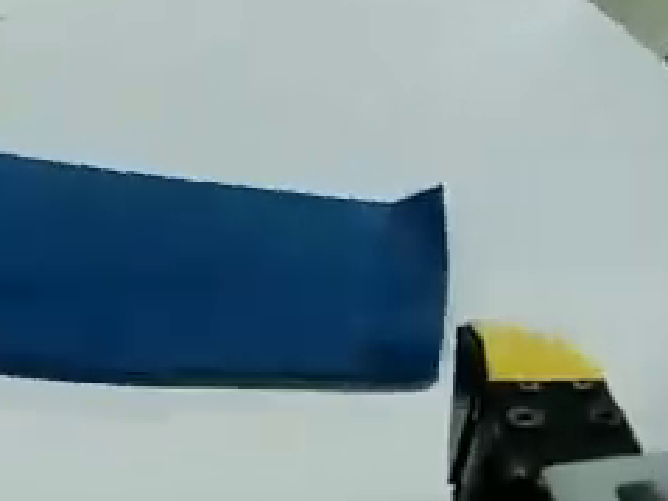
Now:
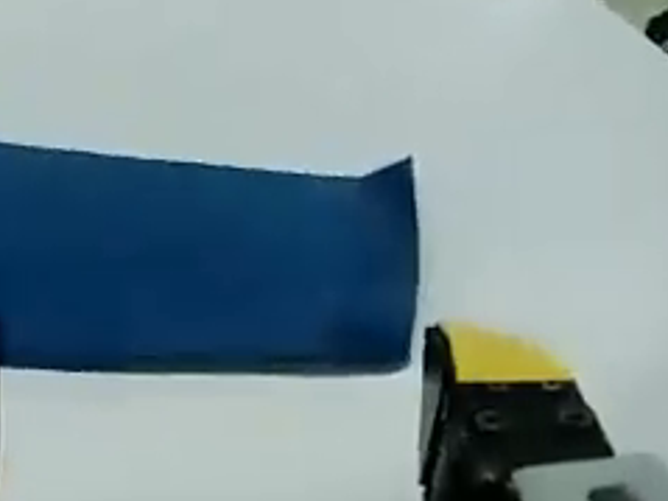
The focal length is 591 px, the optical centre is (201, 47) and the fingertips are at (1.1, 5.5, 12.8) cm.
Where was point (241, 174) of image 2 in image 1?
[271, 196]
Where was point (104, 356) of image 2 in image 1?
[135, 370]
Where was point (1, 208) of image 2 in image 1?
[32, 224]
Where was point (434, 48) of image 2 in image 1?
[461, 73]
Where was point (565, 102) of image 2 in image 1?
[588, 129]
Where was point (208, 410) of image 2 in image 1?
[236, 424]
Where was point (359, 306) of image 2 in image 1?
[388, 327]
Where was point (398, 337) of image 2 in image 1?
[426, 356]
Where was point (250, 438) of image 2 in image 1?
[278, 452]
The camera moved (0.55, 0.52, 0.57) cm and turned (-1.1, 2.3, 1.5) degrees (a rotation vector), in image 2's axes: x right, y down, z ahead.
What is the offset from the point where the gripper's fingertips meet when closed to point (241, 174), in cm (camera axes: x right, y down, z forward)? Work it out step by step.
Match in image 1: (271, 196)
Lens distortion: too large to triangulate
Estimated depth ~ 24.1 cm
Right of the camera = (x - centre x) * depth / focal length = (241 - 201) * 24.1 / 591 = 1.6 cm
Down from the camera = (y - centre y) * depth / focal length = (174 - 47) * 24.1 / 591 = 5.2 cm
From the fingertips = (right, down, depth) - fingertips = (1.6, 5.2, 24.1) - (1.1, 5.5, 12.8) = (0.5, -0.3, 11.3) cm
If I closed now, would that point be between the fingertips? no
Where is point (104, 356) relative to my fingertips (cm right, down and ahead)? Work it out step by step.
Match in image 1: (135, 370)
Lens distortion: too large to triangulate
Estimated depth ~ 17.0 cm
Right of the camera ~ -3.1 cm
Down from the camera ~ 10.0 cm
From the fingertips = (right, down, depth) - fingertips = (-3.1, 10.0, 17.0) - (1.1, 5.5, 12.8) = (-4.2, 4.5, 4.2) cm
If I closed now, would that point be between the fingertips? no
